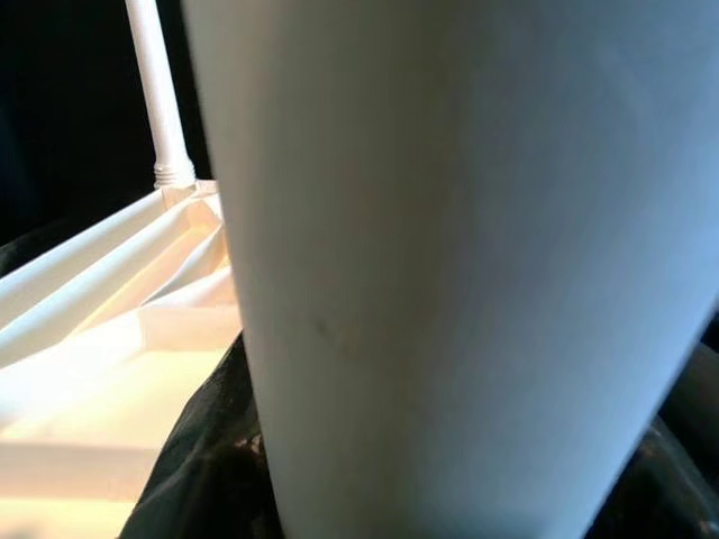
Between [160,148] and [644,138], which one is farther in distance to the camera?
[160,148]

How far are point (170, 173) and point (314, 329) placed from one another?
0.521 metres

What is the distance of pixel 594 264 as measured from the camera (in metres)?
0.047

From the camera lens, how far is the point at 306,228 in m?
0.050

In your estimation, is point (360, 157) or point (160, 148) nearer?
point (360, 157)

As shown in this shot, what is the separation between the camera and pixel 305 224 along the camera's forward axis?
5.0 cm

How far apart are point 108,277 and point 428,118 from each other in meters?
0.337

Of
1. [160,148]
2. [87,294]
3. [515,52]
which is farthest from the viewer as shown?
[160,148]

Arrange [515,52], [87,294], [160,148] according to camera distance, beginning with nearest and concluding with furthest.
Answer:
[515,52] → [87,294] → [160,148]

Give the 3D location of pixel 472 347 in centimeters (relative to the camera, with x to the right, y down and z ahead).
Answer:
(1.3, 0.9, 5.0)

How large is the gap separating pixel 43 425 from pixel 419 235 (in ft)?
0.738

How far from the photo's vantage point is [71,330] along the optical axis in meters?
0.269

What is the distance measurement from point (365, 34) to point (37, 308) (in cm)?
31.8

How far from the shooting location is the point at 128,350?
0.250m

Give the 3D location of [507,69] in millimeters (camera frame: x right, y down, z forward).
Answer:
(13, -18, 40)

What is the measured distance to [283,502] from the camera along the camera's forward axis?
6.3 centimetres

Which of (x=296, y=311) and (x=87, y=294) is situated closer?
(x=296, y=311)

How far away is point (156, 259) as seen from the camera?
0.363 m

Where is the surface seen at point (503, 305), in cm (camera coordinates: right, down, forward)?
(1.6, 0.4, 4.8)

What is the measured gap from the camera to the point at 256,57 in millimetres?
45

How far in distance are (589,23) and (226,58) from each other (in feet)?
0.118

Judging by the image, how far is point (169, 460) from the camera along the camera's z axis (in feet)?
0.199
